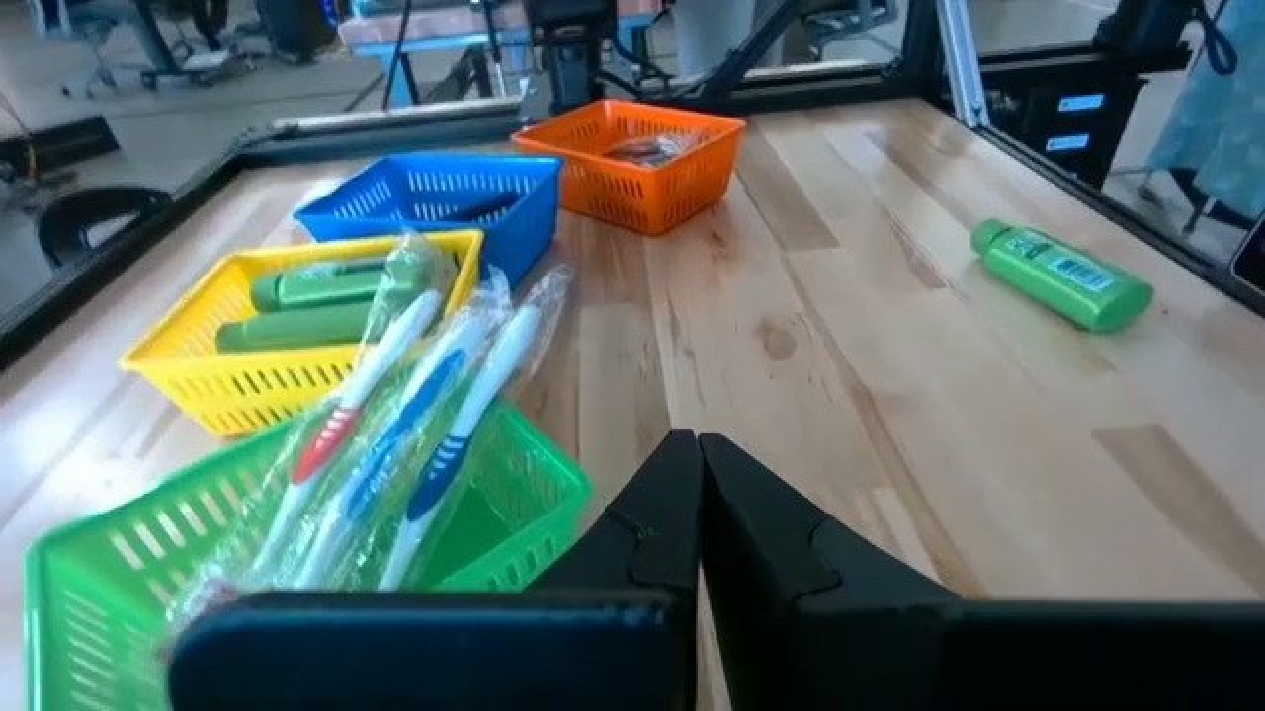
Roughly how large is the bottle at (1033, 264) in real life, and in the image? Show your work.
Real size ~ 9.4 cm
Edge pixels: (974, 234), (1136, 316)
Size in pixels = sqrt((1136 - 974)**2 + (316 - 234)**2) = 182 px
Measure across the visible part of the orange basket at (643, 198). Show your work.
Real size ~ 15.7 cm
Edge pixels: (521, 148), (728, 182)
Size in pixels = sqrt((728 - 521)**2 + (182 - 148)**2) = 210 px
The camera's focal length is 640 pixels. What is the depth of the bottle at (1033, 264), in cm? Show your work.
Depth = focal length * real size / size in pixels = 640 * 9.4 / 182 = 33.1 cm
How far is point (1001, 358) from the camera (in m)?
0.315
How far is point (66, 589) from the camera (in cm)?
20.0
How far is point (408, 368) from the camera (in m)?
0.238
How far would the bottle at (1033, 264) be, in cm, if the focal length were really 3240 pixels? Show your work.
Depth = focal length * real size / size in pixels = 3240 * 9.4 / 182 = 167.3 cm
